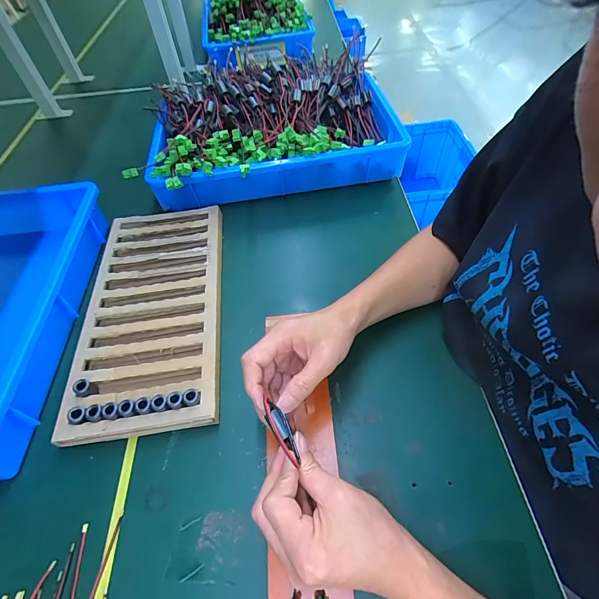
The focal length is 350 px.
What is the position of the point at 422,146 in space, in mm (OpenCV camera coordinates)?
(424, -531, 1225)

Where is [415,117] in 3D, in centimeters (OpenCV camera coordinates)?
(77.0, -121.1, 234.9)

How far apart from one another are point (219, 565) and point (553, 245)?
0.390 m

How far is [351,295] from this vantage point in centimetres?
39.7

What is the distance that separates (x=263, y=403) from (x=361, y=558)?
134 mm

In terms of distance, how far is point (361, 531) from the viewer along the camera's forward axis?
259 mm

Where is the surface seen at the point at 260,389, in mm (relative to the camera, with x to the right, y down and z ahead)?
(-35, 81, 320)

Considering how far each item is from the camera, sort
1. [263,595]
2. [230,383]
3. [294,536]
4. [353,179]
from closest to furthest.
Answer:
[294,536]
[263,595]
[230,383]
[353,179]

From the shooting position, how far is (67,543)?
0.335 metres

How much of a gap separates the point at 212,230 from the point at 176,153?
135 mm

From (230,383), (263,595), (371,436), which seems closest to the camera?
(263,595)

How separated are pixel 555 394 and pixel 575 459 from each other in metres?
0.046

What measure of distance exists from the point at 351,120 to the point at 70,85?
701mm

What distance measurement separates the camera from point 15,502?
35.7 cm

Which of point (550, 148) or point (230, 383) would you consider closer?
point (550, 148)

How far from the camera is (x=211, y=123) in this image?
60.7 centimetres

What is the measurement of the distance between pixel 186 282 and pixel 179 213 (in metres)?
0.149

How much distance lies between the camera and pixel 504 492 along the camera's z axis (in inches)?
13.41

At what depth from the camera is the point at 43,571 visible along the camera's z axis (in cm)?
32.4

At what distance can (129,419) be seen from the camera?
38.0cm

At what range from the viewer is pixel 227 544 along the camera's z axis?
32.8 cm

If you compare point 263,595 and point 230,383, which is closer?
point 263,595

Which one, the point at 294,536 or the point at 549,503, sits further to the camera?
the point at 549,503
